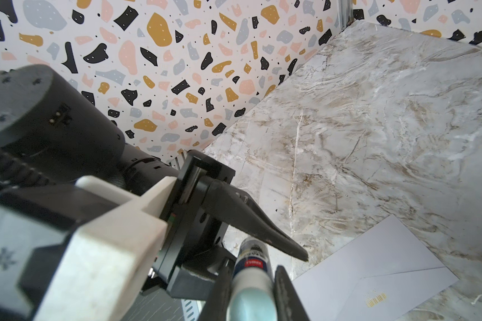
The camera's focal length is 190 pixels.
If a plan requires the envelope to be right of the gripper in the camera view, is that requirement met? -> yes
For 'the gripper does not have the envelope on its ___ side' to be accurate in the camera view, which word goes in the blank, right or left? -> left
